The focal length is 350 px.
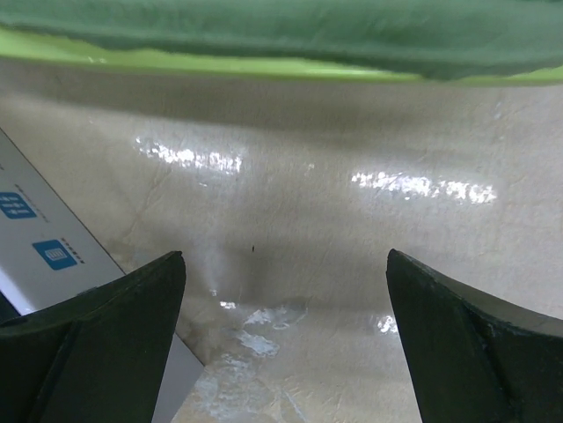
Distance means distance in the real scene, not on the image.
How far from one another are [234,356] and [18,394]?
0.133 meters

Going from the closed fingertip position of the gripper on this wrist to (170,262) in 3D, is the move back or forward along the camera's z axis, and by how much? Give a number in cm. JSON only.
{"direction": "back", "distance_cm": 2.0}

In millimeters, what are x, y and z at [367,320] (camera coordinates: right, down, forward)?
(40, 52, 176)

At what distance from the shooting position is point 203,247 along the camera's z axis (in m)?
0.180

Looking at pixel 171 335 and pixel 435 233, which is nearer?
pixel 171 335

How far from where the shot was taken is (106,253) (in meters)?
0.186

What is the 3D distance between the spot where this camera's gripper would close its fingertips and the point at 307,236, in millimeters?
29

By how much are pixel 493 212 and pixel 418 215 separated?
3.5 centimetres

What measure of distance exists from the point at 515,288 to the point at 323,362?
102 millimetres

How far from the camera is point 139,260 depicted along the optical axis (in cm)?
18.4

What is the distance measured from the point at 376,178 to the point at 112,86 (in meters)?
0.144

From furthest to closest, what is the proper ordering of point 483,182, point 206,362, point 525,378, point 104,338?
point 206,362 → point 483,182 → point 104,338 → point 525,378

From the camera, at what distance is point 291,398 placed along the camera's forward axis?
18.3 cm

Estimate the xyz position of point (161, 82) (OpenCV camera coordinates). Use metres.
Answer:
(-0.065, -0.069, 0.175)

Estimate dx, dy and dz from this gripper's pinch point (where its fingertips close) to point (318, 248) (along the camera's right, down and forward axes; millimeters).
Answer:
(16, -2, 26)

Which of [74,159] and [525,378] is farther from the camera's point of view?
[74,159]

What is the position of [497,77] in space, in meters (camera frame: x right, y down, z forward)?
(0.056, -0.037, 0.091)

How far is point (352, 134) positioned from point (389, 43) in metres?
0.081

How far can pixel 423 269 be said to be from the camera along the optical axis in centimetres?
11.5

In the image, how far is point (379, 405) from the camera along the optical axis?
0.586 feet

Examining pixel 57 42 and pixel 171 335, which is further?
pixel 171 335

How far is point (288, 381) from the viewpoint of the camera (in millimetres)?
182

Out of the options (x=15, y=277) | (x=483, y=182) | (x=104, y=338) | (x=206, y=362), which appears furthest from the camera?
(x=206, y=362)

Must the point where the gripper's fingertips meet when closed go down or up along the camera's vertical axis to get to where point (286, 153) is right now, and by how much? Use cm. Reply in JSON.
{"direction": "up", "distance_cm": 4.9}

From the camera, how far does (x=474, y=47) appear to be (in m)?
0.086

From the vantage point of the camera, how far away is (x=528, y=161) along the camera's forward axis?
0.533 ft

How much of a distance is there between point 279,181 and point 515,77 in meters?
0.107
